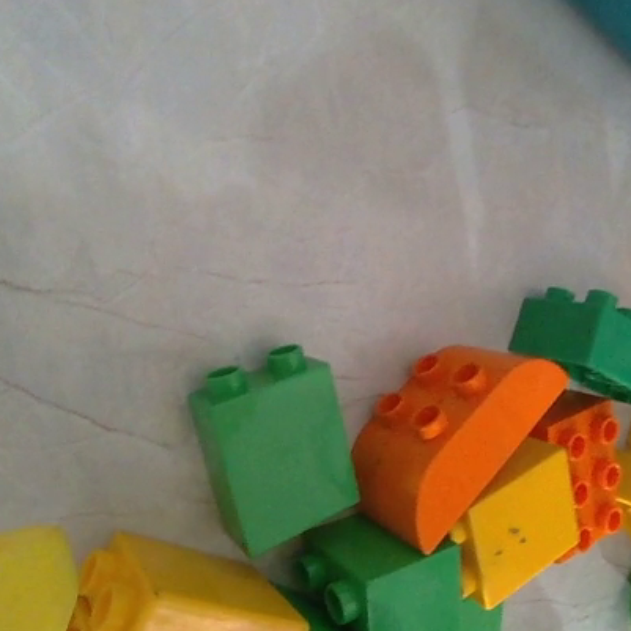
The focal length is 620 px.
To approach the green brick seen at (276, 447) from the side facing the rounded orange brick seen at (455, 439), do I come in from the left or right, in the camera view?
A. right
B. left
A. right
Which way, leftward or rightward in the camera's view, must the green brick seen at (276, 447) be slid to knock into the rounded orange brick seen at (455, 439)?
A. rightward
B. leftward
A. rightward
